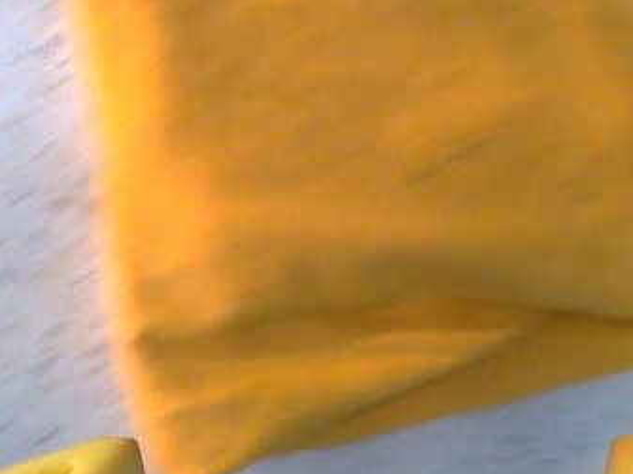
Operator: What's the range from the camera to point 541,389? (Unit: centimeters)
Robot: 24.4
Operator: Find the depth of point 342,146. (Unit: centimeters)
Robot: 21.6
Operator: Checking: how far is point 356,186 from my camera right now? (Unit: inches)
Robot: 8.6
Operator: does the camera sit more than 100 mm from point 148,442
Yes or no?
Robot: Yes.
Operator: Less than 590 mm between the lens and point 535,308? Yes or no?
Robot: Yes.
